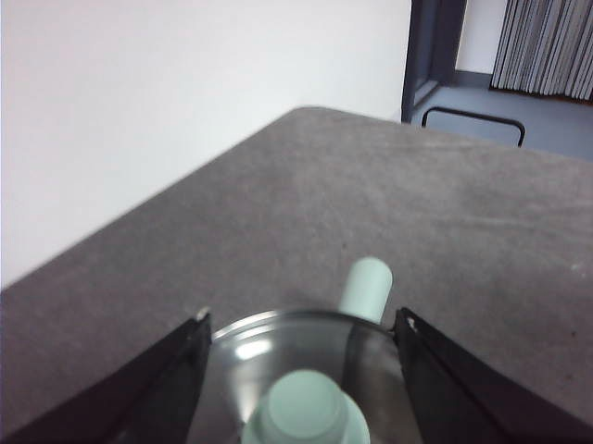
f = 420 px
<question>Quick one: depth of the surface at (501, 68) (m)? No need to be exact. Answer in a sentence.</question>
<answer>The depth is 2.93 m.</answer>
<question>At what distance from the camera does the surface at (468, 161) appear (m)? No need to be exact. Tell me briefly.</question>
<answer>Looks like 0.66 m.</answer>
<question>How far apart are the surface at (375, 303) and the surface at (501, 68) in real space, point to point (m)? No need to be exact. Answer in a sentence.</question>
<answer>My estimate is 3.18 m.</answer>
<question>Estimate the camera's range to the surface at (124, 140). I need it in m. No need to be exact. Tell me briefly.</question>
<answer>Depth: 0.53 m.</answer>
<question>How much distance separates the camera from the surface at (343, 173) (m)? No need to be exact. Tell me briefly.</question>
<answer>0.63 m.</answer>
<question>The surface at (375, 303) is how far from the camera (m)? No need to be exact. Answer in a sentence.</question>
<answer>It's about 0.27 m away.</answer>
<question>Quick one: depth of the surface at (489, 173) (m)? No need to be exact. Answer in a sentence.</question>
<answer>The surface at (489, 173) sits about 0.63 m away.</answer>
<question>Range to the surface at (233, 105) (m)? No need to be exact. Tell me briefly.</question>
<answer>0.68 m or so.</answer>
